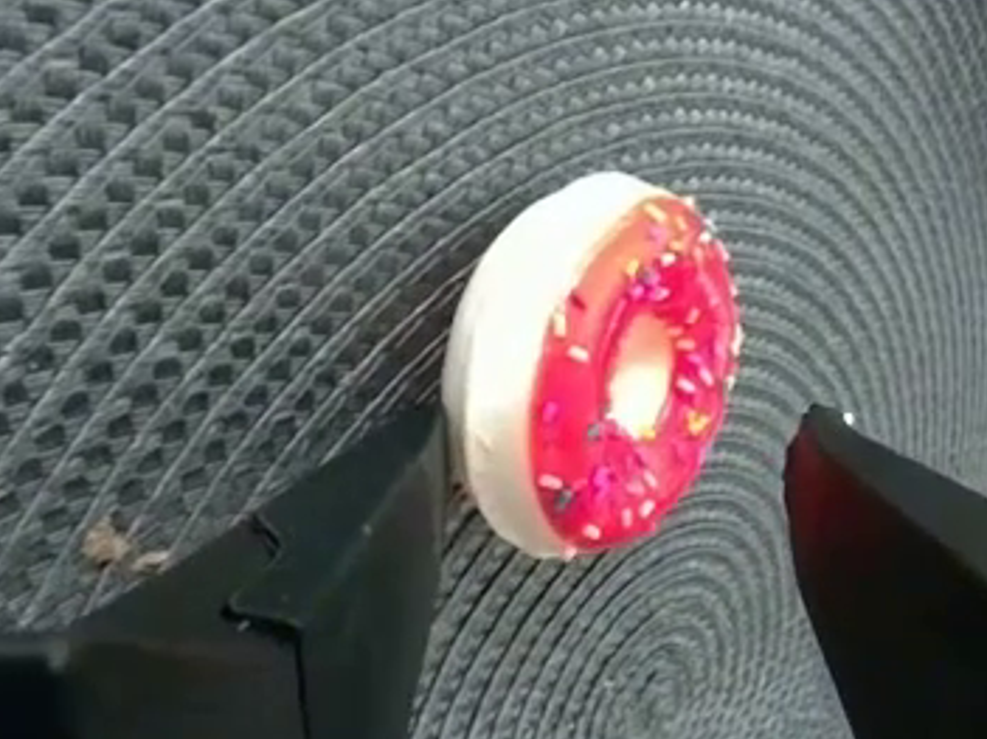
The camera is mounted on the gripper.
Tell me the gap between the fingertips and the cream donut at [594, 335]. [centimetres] 1.7
